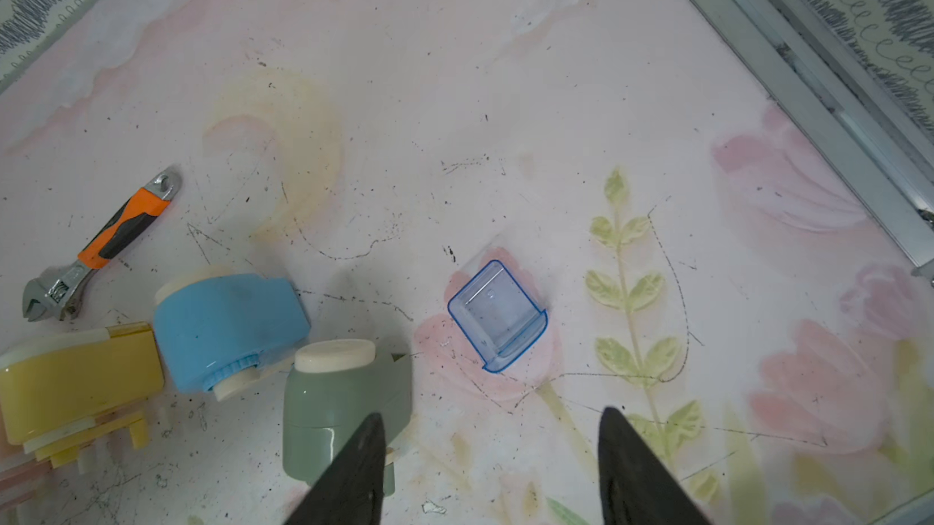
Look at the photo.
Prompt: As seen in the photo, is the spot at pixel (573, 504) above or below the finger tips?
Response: Below.

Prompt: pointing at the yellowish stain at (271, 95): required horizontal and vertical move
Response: 7.8 inches to the left and 1.0 inches up.

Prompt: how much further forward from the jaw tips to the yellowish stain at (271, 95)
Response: 11.5 inches.

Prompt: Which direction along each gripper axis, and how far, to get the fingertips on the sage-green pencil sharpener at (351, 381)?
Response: 3.2 inches to the left, 3.8 inches down and 3.9 inches forward.

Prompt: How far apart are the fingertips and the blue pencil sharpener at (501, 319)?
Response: 7.6 inches.

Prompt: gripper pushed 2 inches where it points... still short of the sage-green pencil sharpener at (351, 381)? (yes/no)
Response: Yes.

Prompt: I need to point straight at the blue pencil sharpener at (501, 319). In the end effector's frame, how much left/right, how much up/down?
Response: 0.4 inches to the right and 4.1 inches down.

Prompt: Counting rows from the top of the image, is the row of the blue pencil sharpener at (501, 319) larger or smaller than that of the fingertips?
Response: Smaller.

